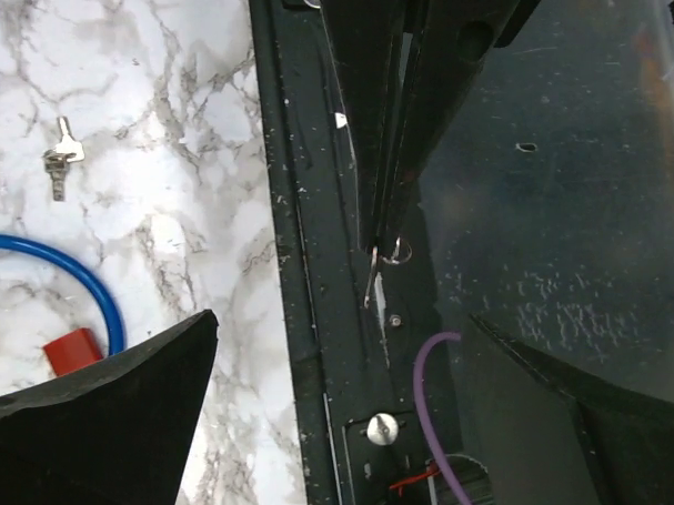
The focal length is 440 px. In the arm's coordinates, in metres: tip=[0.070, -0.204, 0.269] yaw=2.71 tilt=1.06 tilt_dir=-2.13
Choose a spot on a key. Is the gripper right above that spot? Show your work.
Key: pixel (69, 147)
Going straight down, the gripper lands at: (290, 339)
Error right in the image ≈ -0.194 m
Error up in the image ≈ 0.163 m
Image right, in the arm's axes = (cos(yaw), sin(yaw)) = (cos(2.71), sin(2.71)) = (-0.908, 0.418)
Image up, in the arm's axes = (-sin(yaw), cos(yaw)) = (-0.418, -0.908)
Move = error right · image right + error up · image up = -0.194 · (-0.908, 0.418) + 0.163 · (-0.418, -0.908) = (0.108, -0.229) m
New position = tip + move = (0.070, -0.204) + (0.108, -0.229) = (0.178, -0.433) m
Length of the move = √(0.108² + (-0.229)²) = 0.253 m
Lined up (within 0.02 m)? 0.253 ≥ 0.02, so no
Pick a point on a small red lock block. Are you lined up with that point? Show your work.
Small red lock block: pixel (71, 352)
Going straight down, the gripper lands at: (290, 339)
Error right in the image ≈ -0.172 m
Error up in the image ≈ -0.012 m
Image right, in the arm's axes = (cos(yaw), sin(yaw)) = (cos(2.71), sin(2.71)) = (-0.908, 0.418)
Image up, in the arm's axes = (-sin(yaw), cos(yaw)) = (-0.418, -0.908)
Move = error right · image right + error up · image up = -0.172 · (-0.908, 0.418) + (-0.012) · (-0.418, -0.908) = (0.161, -0.061) m
New position = tip + move = (0.070, -0.204) + (0.161, -0.061) = (0.231, -0.265) m
Length of the move = √(0.161² + (-0.061)²) = 0.172 m
Lined up (within 0.02 m)? 0.172 ≥ 0.02, so no
